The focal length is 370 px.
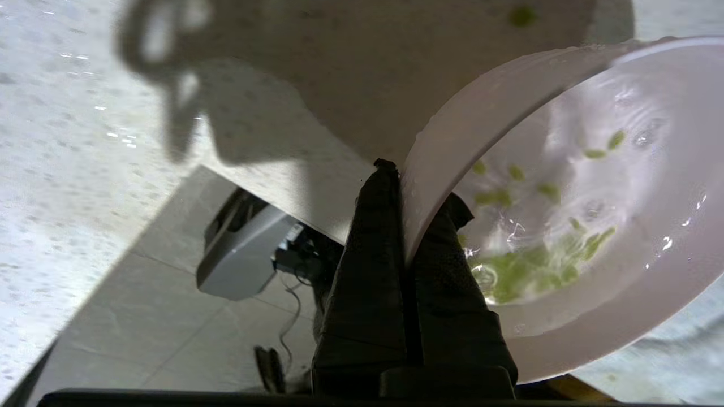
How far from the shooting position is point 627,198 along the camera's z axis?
0.151 m

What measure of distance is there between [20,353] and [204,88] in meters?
0.178

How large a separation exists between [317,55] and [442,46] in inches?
1.98

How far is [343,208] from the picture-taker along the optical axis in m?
0.185

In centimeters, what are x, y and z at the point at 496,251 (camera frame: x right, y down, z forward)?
(5.8, 1.8, 16.1)

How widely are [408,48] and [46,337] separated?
226mm

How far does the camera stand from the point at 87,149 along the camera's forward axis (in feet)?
0.449

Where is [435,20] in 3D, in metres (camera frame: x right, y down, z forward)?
(0.027, -0.072, 0.140)

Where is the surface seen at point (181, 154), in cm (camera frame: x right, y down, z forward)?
(-7.2, -2.2, 14.6)

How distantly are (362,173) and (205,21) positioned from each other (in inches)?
3.43

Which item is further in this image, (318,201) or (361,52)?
(318,201)

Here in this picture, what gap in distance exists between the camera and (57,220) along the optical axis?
150mm

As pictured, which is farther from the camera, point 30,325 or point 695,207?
point 30,325

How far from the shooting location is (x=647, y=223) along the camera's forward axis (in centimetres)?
15.2

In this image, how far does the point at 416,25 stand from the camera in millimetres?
139

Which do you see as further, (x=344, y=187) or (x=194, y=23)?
(x=344, y=187)

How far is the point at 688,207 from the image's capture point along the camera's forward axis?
0.468 feet

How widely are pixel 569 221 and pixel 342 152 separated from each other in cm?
10.3

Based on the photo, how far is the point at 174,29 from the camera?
0.399 ft

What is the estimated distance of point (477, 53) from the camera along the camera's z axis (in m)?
0.152
